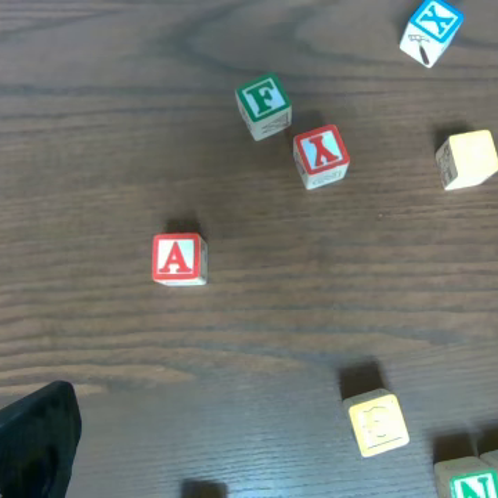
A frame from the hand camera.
gripper aim correction toward the green-faced cube at [263, 98] (inches)	left 0.8, then up 1.2
the red-lettered cube at [180, 256] left-right relation to gripper	left
sideways offset of the yellow-faced cube at [374, 407] from fingertips (inches)	right 2.0
the yellow-faced cube at [374, 407] offset from the jaw tips along pointing direction (inches)	5.1
the green-faced cube at [263, 98] ahead of fingertips along the gripper's pointing direction (inches)	9.8
